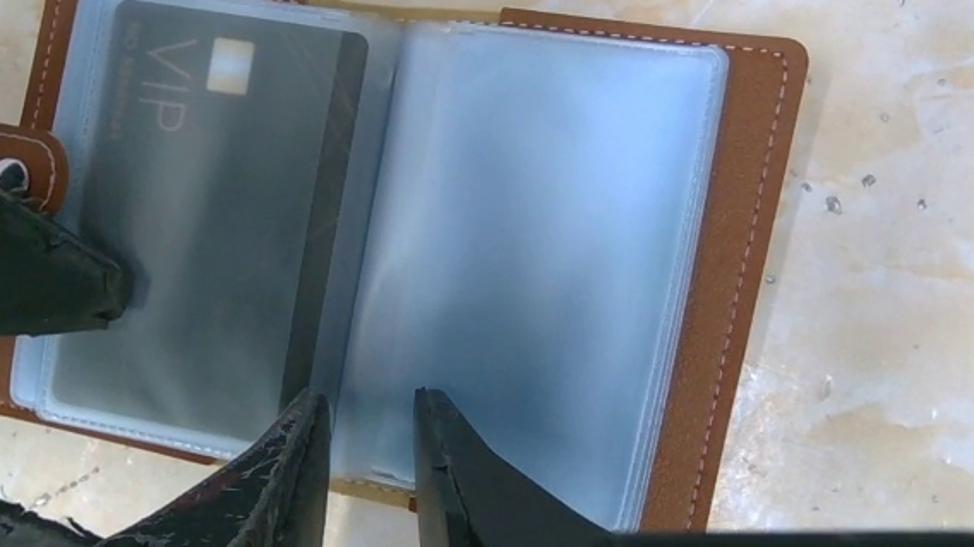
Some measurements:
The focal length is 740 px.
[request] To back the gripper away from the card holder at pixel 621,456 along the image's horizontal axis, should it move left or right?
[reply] left
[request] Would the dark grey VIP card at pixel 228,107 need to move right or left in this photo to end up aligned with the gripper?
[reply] right
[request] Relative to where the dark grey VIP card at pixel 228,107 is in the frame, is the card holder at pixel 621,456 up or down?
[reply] down
